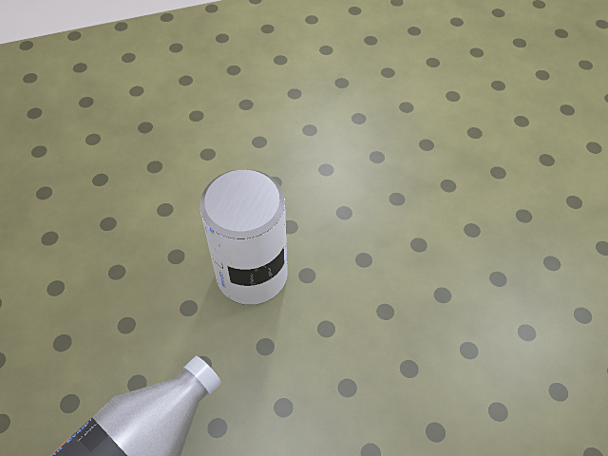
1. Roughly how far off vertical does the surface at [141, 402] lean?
58 deg.
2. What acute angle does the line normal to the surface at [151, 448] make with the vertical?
40 deg.
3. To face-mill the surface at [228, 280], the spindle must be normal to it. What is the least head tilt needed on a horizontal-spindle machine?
0 deg.
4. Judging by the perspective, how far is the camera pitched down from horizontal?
58 deg.
